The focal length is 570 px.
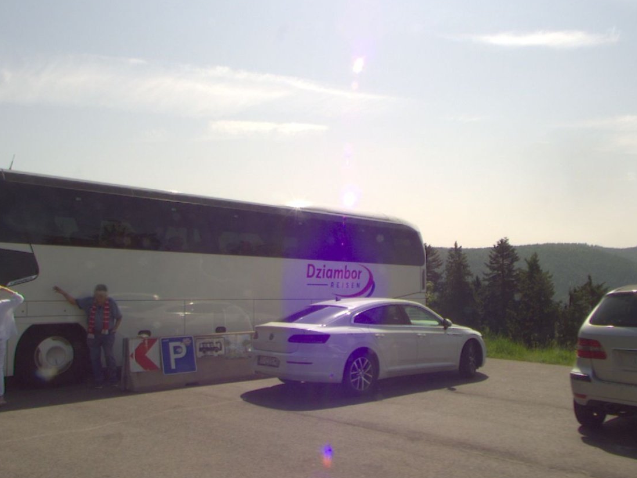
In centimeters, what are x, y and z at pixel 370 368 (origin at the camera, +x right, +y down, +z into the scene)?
(79, 189, 852)

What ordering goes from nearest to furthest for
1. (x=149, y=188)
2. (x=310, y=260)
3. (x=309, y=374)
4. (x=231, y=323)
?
(x=309, y=374) < (x=149, y=188) < (x=231, y=323) < (x=310, y=260)

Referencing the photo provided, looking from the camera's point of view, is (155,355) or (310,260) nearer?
(155,355)

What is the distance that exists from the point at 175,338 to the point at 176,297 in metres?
1.40

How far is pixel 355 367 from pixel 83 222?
22.9ft

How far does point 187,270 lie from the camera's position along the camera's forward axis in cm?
1092

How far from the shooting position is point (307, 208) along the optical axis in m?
13.5

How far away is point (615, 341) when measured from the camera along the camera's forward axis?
575cm

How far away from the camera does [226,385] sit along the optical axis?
940 centimetres

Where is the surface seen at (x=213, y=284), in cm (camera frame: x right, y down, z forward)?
(-206, 88, 1131)

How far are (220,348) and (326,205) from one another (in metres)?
5.35

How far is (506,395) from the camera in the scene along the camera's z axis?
835cm

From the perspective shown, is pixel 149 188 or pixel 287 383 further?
pixel 149 188

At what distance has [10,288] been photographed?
8868 millimetres

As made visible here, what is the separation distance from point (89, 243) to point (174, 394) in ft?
9.64

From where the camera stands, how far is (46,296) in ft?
30.2

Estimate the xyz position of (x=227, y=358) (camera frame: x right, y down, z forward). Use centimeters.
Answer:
(-162, 205, 1002)

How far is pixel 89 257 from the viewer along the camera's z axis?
9720 mm

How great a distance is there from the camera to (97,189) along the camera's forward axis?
32.3ft

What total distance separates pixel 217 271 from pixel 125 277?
6.19ft

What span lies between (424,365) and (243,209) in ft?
16.4

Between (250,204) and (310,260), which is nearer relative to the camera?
(250,204)

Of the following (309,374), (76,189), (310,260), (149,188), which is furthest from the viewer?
(310,260)
